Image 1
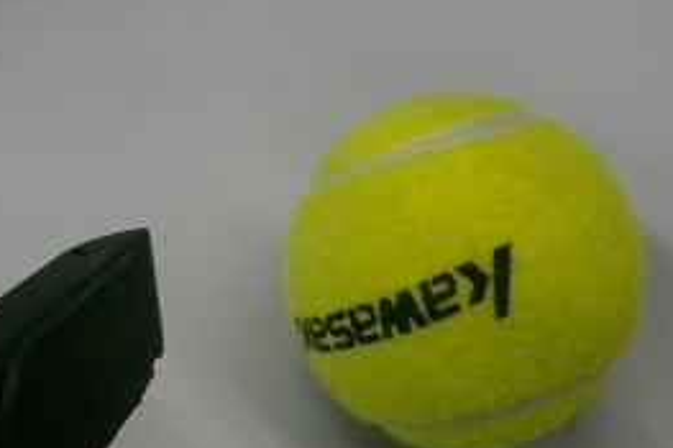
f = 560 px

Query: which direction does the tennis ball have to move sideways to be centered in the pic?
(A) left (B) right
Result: (A)
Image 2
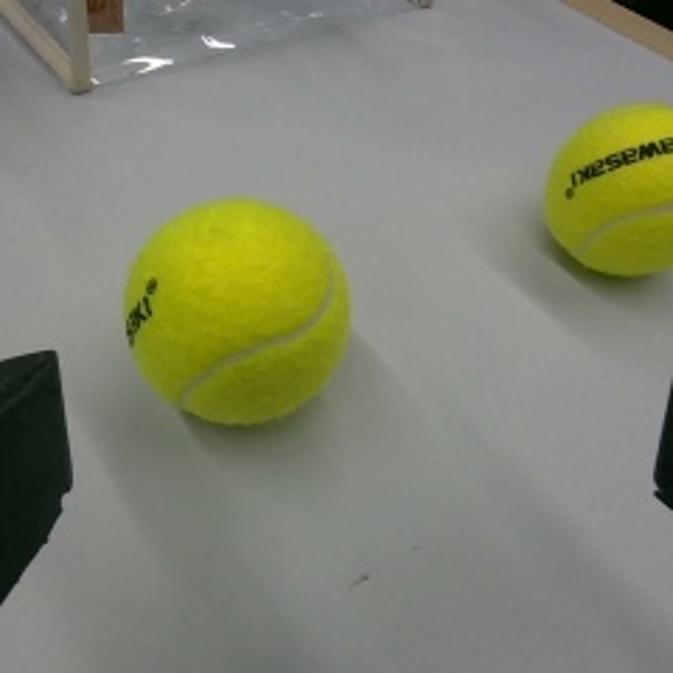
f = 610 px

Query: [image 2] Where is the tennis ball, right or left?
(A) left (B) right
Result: (A)
